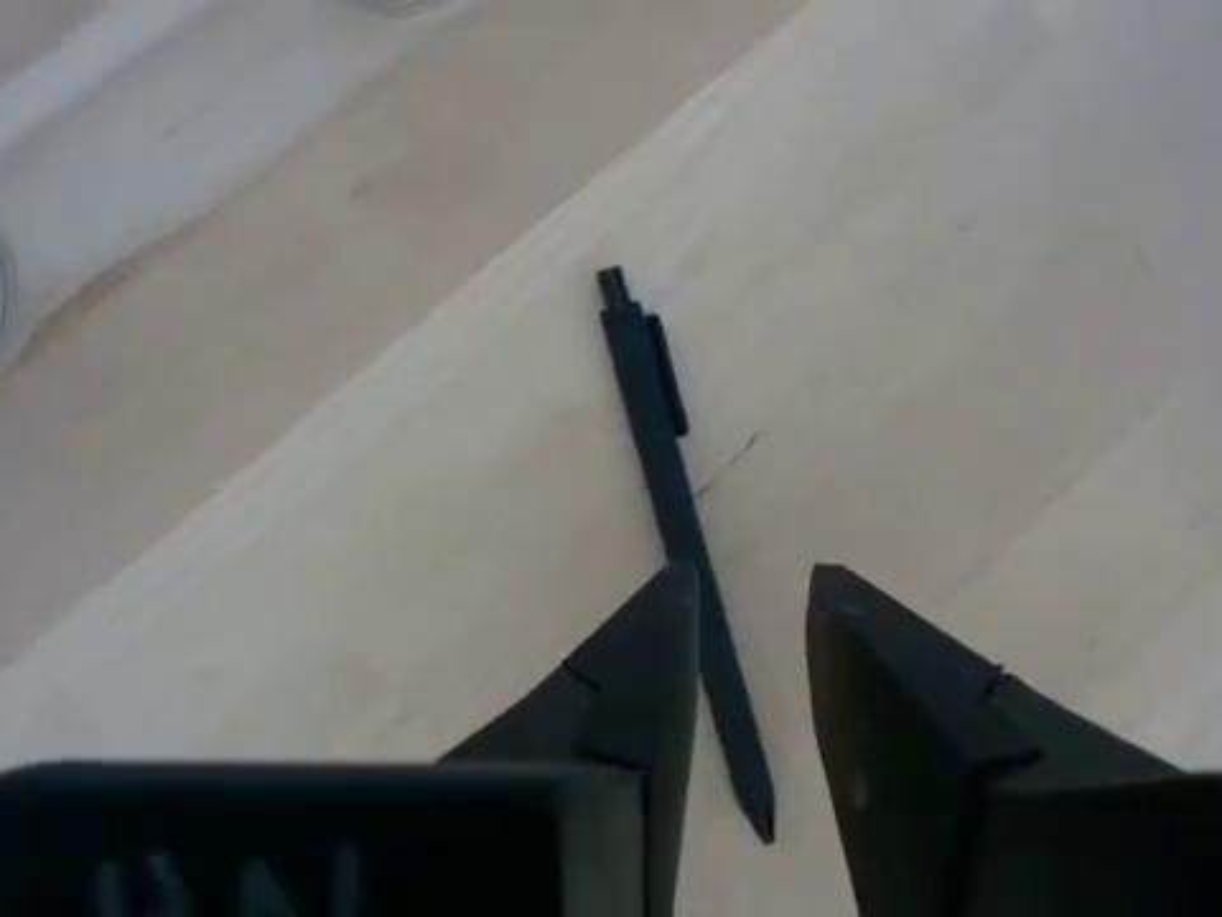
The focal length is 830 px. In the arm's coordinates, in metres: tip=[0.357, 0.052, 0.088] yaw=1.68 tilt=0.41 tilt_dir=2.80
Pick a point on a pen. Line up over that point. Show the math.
Pen: at (678, 497)
Going straight down, the gripper lands at: (650, 554)
Offset right in the image ≈ 0.006 m
Offset up in the image ≈ 0.013 m
Image right, in the arm's axes = (cos(yaw), sin(yaw)) = (cos(1.68), sin(1.68)) = (-0.109, 0.994)
Image up, in the arm's axes = (-sin(yaw), cos(yaw)) = (-0.994, -0.109)
Move = offset right · image right + offset up · image up = 0.006 · (-0.109, 0.994) + 0.013 · (-0.994, -0.109) = (-0.014, 0.005) m
Goal = tip + move = (0.357, 0.052) + (-0.014, 0.005) = (0.343, 0.057) m
Distance to move = √((-0.014)² + 0.005²) = 0.015 m
Already lined up (within 0.02 m)? 0.015 < 0.02, so yes
